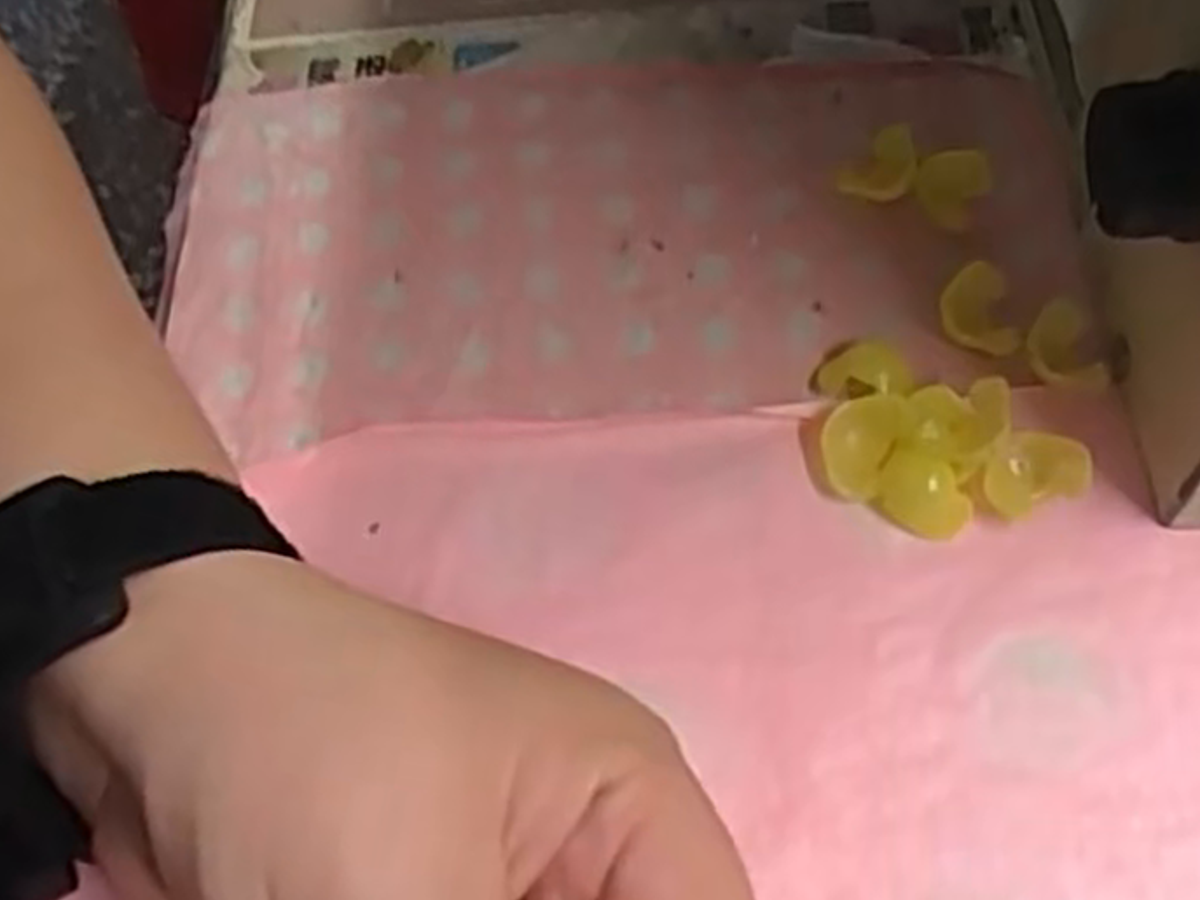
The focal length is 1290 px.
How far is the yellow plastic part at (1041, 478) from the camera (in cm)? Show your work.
Endpoints: (980, 478), (1092, 478)
Real size ≈ 2.5 cm
Apparent size = 1092 - 980 = 112 px
Distance = focal length × real size / apparent size = 1290 × 2.5 / 112 = 28.8 cm
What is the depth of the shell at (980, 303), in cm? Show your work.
Endpoints: (981, 259), (981, 353)
Real size ≈ 2.2 cm
Apparent size = 353 - 259 = 94 px
Distance = focal length × real size / apparent size = 1290 × 2.2 / 94 = 30.2 cm
